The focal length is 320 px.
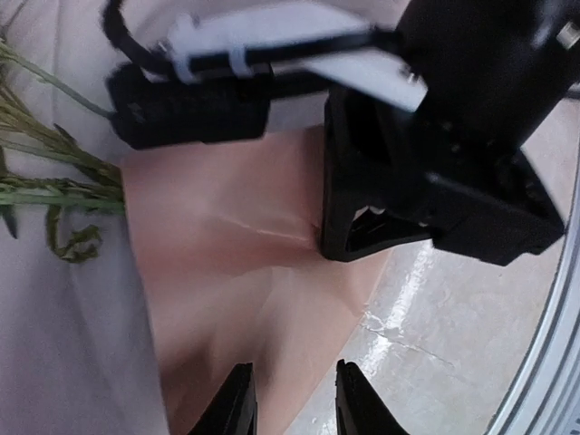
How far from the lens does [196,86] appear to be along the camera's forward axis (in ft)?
0.264

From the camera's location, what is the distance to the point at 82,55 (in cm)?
18.8

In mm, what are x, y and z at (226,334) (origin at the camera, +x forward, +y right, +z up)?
(159, -34, -61)

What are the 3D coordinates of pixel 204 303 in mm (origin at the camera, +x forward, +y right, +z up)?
(157, -44, -44)

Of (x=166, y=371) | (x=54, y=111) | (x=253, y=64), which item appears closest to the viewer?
(x=253, y=64)

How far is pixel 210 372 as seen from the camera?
0.518ft

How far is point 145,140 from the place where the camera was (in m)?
0.094

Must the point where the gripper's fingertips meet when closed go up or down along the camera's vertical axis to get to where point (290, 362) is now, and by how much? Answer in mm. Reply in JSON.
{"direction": "down", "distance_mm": 27}

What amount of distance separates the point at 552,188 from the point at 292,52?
228 millimetres

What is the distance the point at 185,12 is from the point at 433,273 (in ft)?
0.805

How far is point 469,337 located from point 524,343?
5.0cm

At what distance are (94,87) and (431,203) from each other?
225 millimetres

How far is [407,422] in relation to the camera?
0.520ft

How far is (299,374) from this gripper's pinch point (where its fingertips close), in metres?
0.076

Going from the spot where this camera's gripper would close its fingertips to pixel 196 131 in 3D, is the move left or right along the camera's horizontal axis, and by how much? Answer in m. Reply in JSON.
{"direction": "left", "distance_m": 0.030}

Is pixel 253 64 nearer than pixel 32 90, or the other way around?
pixel 253 64

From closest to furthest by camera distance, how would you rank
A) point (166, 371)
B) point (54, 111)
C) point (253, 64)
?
point (253, 64)
point (166, 371)
point (54, 111)

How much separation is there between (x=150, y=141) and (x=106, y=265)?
0.365ft

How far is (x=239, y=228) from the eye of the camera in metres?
0.171

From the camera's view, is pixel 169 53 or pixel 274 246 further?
pixel 274 246

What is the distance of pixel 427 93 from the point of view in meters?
0.072

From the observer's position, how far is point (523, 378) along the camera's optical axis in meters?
0.162

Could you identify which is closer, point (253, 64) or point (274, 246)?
point (253, 64)

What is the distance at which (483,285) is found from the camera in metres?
0.172

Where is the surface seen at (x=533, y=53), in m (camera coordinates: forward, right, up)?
(0.050, 0.054, 0.037)

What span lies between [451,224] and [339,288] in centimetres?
10.7

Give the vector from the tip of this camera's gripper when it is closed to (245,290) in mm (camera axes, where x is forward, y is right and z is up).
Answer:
(67, -25, 14)
